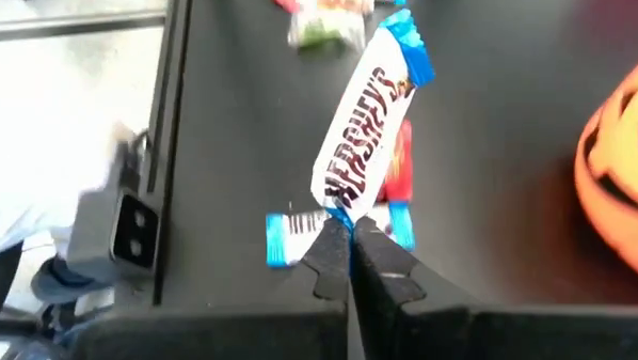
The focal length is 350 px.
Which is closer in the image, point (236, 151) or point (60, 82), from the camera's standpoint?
point (236, 151)

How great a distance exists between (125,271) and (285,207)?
0.105 metres

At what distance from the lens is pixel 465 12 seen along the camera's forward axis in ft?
1.081

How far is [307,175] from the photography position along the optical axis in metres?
0.256

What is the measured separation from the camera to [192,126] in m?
0.282

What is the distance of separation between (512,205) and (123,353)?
0.256 metres

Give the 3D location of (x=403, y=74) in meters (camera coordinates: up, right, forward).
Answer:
(0.034, 0.027, 0.112)

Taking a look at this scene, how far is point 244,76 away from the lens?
0.303 meters

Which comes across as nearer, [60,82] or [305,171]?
[305,171]

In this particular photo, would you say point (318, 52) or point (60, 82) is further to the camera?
point (60, 82)

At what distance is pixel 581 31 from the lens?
31.2cm

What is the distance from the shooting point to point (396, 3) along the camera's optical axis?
1.105 ft

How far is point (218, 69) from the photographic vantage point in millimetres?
308

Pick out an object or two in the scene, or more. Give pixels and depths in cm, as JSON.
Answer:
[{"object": "blue-and-white candy bar", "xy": [365, 114], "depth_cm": 10.9}]

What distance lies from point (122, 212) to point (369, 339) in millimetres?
164

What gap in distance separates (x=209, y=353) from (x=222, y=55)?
1.047 feet

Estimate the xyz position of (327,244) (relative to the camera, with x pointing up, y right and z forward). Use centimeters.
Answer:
(-1.5, 0.2, 8.4)

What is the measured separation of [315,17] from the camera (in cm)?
30.8
